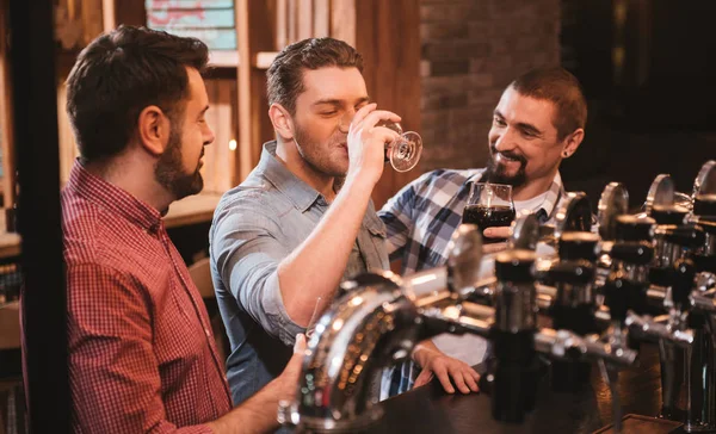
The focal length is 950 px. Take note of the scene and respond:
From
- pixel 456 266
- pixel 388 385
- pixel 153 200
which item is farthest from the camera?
pixel 388 385

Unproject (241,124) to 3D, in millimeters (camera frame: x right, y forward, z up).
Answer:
(-475, 3896, 378)

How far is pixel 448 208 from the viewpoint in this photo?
2744 mm

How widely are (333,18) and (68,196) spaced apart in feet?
7.52

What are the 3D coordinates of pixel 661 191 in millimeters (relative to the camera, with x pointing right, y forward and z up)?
(388, 1221, 33)

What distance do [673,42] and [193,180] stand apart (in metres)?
9.07

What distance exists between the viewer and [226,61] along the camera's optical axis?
12.7 feet

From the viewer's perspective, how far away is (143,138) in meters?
1.57

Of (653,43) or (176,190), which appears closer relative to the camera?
(176,190)

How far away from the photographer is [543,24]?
4.66 metres

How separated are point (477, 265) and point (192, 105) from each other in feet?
2.73

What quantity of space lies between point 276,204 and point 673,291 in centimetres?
110

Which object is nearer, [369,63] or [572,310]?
[572,310]

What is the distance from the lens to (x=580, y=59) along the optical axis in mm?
9531

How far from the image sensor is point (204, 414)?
5.22 feet

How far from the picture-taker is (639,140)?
6879 millimetres

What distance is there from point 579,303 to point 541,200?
71.6 inches

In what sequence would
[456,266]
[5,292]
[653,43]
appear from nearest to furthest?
[456,266], [5,292], [653,43]

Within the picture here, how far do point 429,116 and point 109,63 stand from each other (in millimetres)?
2558

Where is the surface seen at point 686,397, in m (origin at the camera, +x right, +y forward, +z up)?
(0.60, 1.75, -0.33)

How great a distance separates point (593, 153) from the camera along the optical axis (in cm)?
507

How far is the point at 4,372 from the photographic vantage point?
2475 mm

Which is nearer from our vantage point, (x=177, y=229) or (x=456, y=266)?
(x=456, y=266)
